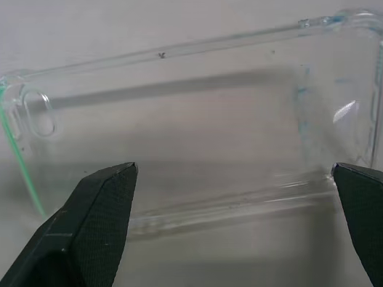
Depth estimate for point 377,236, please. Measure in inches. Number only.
2.8

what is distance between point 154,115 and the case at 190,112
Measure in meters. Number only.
0.015

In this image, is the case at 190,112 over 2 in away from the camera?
yes

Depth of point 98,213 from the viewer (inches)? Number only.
2.7

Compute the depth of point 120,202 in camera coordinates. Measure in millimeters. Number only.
85

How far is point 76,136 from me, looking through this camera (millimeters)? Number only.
121

